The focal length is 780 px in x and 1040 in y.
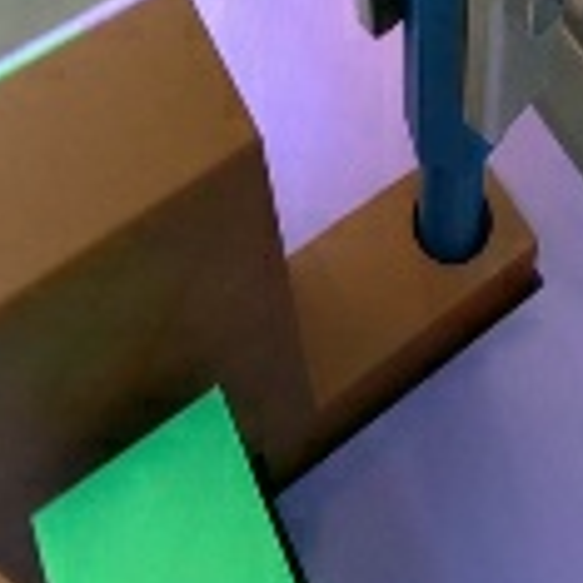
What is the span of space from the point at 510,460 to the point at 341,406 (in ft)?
0.13

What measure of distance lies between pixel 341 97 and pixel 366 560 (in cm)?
9.7

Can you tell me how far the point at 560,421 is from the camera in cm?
17.0

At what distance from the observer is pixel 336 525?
171 millimetres

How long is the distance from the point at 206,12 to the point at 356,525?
0.412ft

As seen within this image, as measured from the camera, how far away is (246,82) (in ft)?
0.73

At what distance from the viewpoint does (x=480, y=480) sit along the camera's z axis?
169 millimetres

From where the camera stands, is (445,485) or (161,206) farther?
(445,485)

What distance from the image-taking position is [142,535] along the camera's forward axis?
0.400ft

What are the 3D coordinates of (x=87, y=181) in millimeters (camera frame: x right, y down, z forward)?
(-28, -12, 112)

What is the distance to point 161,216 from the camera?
0.11m

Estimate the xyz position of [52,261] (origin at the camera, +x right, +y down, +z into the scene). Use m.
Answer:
(-0.031, -0.003, 0.108)

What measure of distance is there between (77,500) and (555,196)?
127 millimetres

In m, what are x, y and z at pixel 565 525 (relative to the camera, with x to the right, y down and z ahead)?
(0.058, 0.037, 0.162)

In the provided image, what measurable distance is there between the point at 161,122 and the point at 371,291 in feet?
0.26

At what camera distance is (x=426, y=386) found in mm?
179

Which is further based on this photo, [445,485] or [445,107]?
[445,485]

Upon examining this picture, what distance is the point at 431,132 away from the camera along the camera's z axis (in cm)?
15.4

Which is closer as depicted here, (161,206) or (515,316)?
(161,206)

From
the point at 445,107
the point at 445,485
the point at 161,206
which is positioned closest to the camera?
the point at 161,206

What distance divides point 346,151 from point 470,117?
0.07 meters

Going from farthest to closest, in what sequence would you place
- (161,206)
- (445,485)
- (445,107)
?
(445,485) → (445,107) → (161,206)

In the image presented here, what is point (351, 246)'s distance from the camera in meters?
0.19
